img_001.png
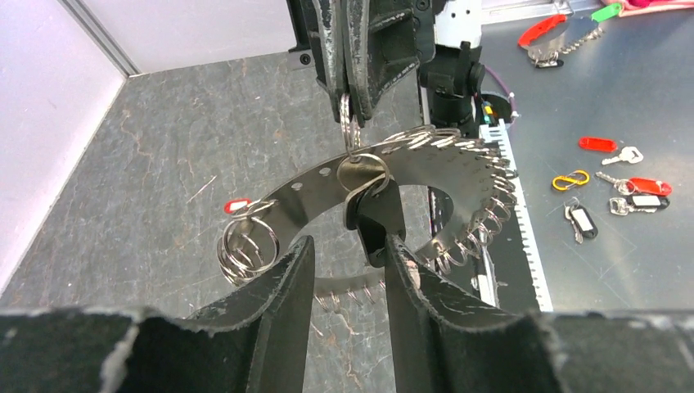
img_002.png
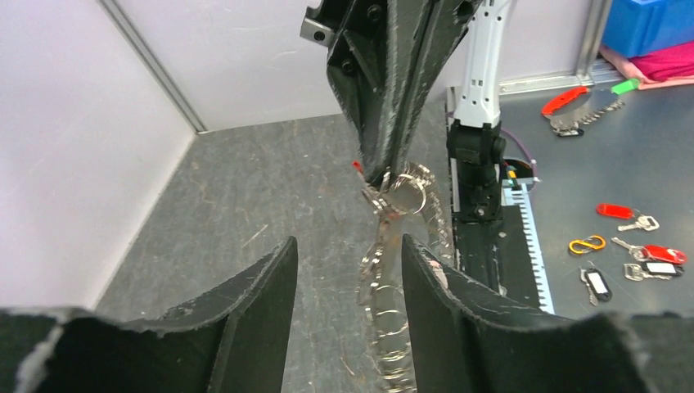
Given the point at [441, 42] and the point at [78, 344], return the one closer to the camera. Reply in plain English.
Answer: The point at [78, 344] is closer to the camera.
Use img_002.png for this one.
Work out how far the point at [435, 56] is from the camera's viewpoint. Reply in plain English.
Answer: It's 14.7 centimeters away.
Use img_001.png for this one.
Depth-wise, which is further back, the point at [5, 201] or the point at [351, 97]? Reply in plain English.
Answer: Farther: the point at [5, 201]
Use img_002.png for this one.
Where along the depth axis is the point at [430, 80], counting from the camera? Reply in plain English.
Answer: I'd say 14.8 centimeters.
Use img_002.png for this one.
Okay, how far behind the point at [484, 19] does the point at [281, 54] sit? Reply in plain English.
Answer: Around 38.1 centimeters, I think.
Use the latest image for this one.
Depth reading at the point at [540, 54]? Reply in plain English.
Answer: The point at [540, 54] sits about 77.8 centimeters away.
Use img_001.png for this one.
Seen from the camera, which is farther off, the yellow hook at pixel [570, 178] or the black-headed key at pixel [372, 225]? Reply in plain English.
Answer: It would be the yellow hook.
